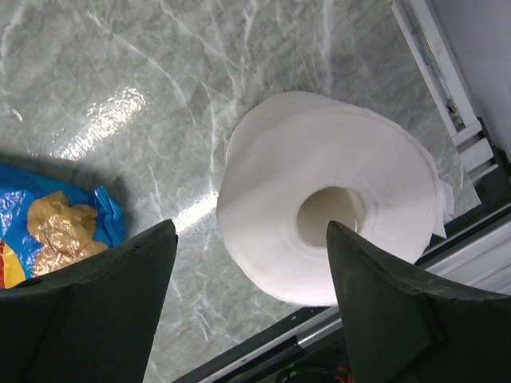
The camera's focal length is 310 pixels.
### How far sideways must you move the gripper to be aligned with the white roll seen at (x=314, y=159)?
Right: 3.0 centimeters

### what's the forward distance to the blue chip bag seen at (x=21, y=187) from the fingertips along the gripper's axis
5.5 centimeters

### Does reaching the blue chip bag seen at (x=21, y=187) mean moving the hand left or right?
Left

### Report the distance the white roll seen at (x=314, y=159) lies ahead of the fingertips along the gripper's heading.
2.3 centimeters

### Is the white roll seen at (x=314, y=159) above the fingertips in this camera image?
Yes

